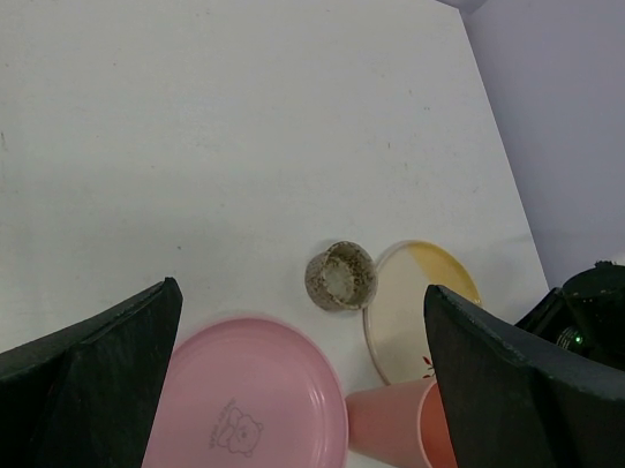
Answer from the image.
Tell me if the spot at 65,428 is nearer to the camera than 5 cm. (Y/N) N
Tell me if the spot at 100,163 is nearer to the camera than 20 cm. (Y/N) N
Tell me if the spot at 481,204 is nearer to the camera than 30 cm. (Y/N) N
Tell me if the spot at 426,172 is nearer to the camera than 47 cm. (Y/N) N
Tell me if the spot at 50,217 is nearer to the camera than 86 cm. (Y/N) Y
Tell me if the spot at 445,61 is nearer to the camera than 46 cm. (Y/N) N
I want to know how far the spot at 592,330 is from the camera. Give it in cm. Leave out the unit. 37.1
